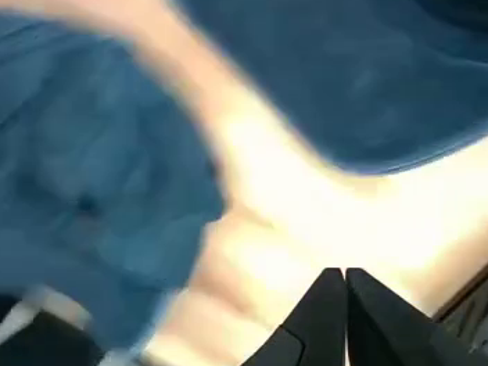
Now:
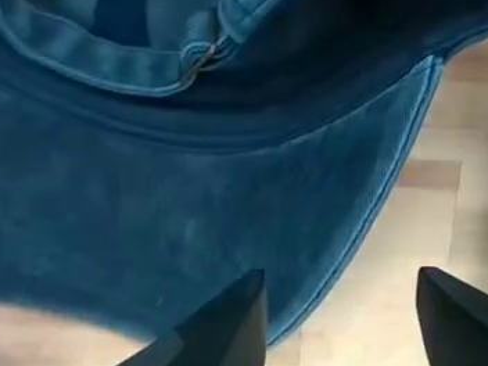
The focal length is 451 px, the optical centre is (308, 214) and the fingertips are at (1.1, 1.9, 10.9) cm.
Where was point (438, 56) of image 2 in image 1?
out of view
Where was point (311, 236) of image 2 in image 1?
[434, 126]
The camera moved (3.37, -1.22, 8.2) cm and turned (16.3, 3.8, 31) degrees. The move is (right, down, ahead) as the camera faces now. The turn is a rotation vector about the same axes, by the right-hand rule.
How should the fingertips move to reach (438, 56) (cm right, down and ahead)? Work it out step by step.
In image 1: out of view, so can't triangulate
Depth by eye ≈ 12.2 cm
Right of the camera = (x − centre x) × depth ÷ focal length = (438 − 308) × 12.2 ÷ 451 = 3.5 cm
Down from the camera = (y − centre y) × depth ÷ focal length = (56 − 214) × 12.2 ÷ 451 = -4.3 cm
From the fingertips = (right, down, depth) − fingertips = (3.5, -4.3, 12.2) − (1.1, 1.9, 10.9) = (2.4, -6.2, 1.3) cm
Is that point where the fingertips would close? no
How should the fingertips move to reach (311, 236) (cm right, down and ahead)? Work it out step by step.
In image 1: (434, 126)
Lens distortion: small
Without the rotation = (434, 126) rotated by (-16.3, -3.8, -31) degrees = (373, 208)
Disparity in x = 373 − 311 = 62 px
Pixels from centre = 373 − 308 = 65 px
Depth = (focal length × move right − pixels from centre × move ahead) ÷ disparity = (451 × 3.37 − 65 × 8.2) ÷ 62 = (1519.87 − 533) ÷ 62 = 986.87 ÷ 62 = 15.9 cm
Right of the camera = (x − centre x) × depth ÷ focal length = (311 − 308) × 15.9 ÷ 451 = 0.1 cm
Down from the camera = (y − centre y) × depth ÷ focal length = (236 − 214) × 15.9 ÷ 451 = 0.8 cm
From the fingertips = (right, down, depth) − fingertips = (0.1, 0.8, 15.9) − (1.1, 1.9, 10.9) = (-1.0, -1.1, 5.0) cm
Is that point where the fingertips would close? no
